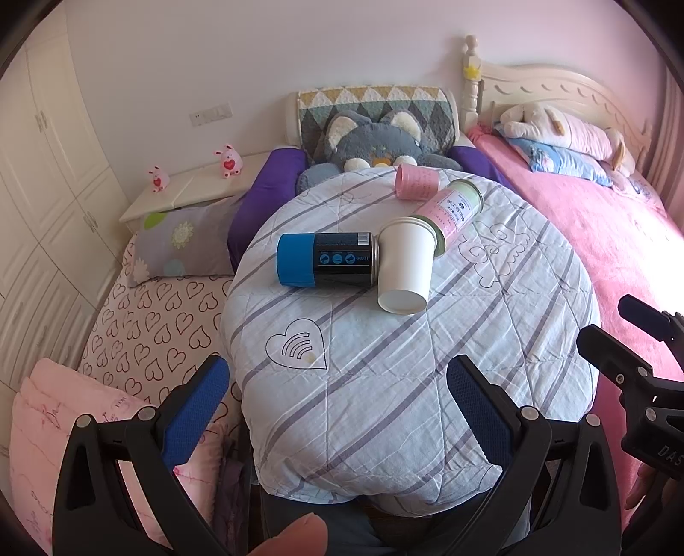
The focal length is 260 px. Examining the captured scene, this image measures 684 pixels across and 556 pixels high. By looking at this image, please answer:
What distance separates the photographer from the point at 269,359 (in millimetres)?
270

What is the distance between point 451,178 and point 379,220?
217 millimetres

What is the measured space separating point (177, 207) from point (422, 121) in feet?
3.939

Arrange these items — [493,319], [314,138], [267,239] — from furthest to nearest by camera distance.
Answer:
[314,138], [267,239], [493,319]

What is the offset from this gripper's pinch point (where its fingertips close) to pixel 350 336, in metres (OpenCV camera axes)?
(0.016, 0.024, 0.149)

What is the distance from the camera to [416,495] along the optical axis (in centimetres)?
17.6

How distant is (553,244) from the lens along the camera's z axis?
33.0 cm

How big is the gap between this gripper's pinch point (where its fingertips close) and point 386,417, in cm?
13.6

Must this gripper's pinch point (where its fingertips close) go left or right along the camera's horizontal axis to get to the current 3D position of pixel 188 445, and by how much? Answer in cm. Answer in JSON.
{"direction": "left", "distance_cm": 5.0}

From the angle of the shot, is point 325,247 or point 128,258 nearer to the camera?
point 325,247

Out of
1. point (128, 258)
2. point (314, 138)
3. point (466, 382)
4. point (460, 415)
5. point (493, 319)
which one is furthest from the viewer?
point (128, 258)

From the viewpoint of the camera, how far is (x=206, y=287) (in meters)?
0.942

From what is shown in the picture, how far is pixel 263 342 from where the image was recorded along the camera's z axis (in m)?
0.284

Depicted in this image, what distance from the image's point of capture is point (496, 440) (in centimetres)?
6.2

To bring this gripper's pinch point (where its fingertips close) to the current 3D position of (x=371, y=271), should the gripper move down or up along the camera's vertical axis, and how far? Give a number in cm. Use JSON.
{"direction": "up", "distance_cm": 4.6}

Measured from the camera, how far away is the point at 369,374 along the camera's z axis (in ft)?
0.819

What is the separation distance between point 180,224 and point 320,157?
0.670 metres

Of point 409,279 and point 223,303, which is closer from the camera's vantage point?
point 409,279

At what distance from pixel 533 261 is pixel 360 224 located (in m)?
0.279

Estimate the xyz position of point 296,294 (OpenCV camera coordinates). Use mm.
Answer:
(-48, 15, 324)

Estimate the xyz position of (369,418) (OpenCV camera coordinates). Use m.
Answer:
(0.031, 0.127, 0.220)

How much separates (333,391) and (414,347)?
9.5 centimetres

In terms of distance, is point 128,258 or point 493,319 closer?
point 493,319

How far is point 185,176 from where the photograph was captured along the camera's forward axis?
4.244 ft

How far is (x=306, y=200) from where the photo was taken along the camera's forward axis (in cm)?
46.1

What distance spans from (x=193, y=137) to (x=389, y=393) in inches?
62.24

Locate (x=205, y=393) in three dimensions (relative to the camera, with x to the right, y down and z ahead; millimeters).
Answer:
(-50, 43, 86)
